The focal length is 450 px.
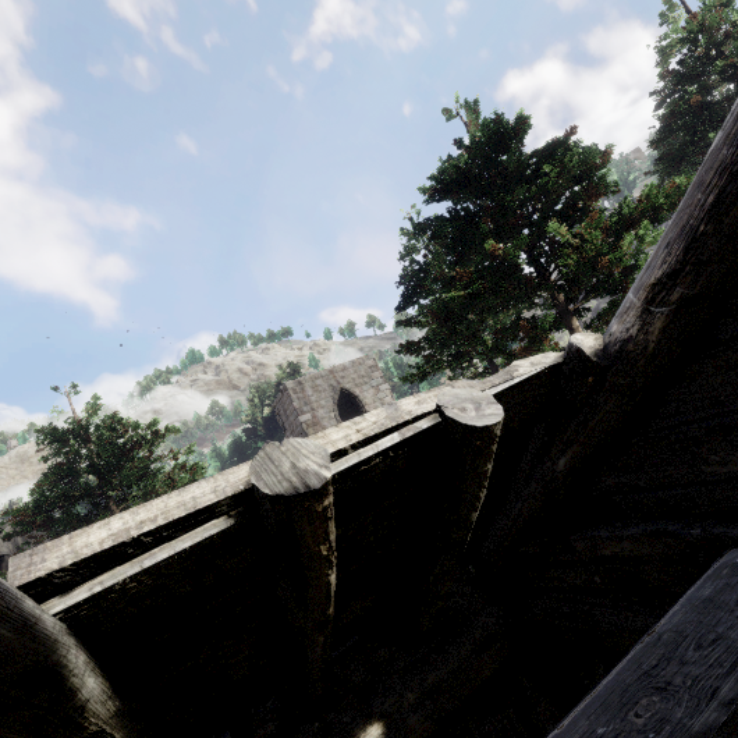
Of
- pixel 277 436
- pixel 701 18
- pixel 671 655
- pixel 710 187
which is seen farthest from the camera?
pixel 277 436

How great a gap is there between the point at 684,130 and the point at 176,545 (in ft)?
56.3

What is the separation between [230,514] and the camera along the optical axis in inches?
62.1

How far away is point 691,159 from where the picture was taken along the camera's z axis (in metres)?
14.6

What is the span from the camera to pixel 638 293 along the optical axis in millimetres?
2099

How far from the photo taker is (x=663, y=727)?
1.21 meters

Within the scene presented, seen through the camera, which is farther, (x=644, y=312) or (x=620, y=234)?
(x=620, y=234)

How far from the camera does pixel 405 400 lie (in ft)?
6.74

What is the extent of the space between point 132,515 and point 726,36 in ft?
62.1

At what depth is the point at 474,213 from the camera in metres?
9.29

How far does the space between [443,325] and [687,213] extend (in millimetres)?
7361

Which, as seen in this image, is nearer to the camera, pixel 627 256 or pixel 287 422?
pixel 627 256

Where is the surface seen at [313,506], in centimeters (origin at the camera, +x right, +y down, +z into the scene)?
(-18, 45, 149)

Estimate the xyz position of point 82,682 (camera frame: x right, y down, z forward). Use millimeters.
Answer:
(-862, 947, 1390)

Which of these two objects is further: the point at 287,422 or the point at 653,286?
the point at 287,422

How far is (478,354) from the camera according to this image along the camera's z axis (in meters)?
9.95

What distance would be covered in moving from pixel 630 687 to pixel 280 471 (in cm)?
130

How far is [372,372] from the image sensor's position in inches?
1086

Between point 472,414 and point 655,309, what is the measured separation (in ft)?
3.19

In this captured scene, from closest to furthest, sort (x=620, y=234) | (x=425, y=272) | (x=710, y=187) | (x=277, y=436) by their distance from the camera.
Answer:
1. (x=710, y=187)
2. (x=620, y=234)
3. (x=425, y=272)
4. (x=277, y=436)

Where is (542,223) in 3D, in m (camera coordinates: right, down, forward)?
(3.43, -2.87, 8.65)

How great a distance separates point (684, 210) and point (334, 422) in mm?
24307

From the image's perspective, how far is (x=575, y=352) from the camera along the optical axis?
7.59ft
